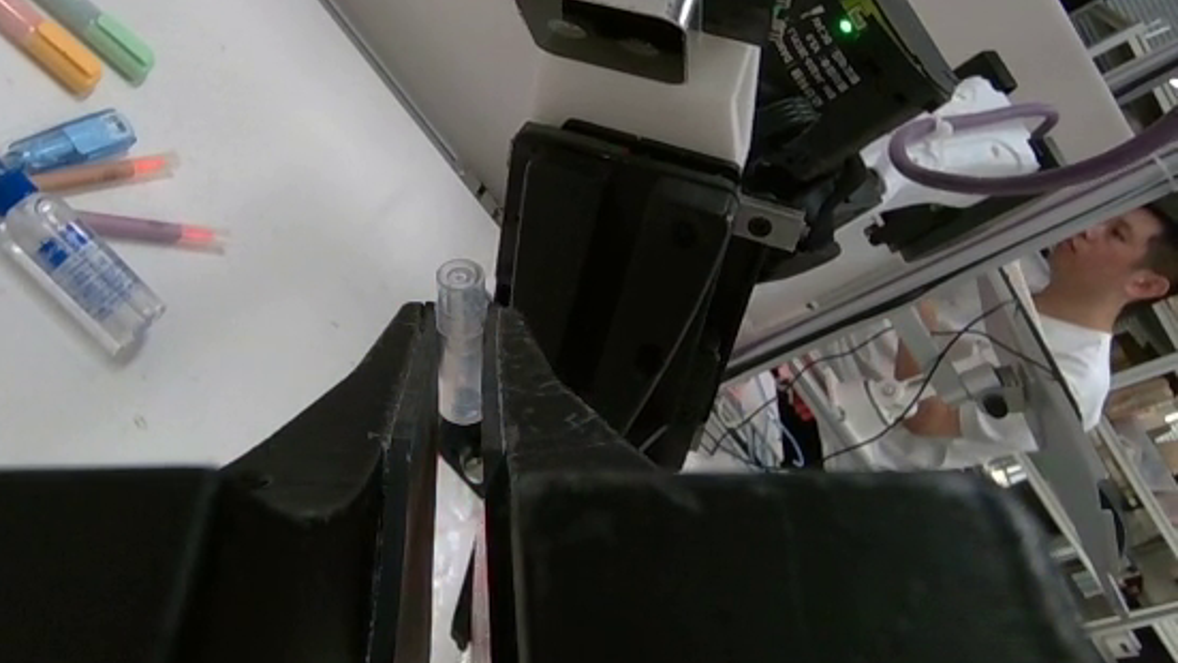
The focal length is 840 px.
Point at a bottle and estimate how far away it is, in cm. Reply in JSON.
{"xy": [54, 247], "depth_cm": 42.8}
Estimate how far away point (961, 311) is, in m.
1.00
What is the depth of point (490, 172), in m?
0.94
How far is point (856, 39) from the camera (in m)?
0.25
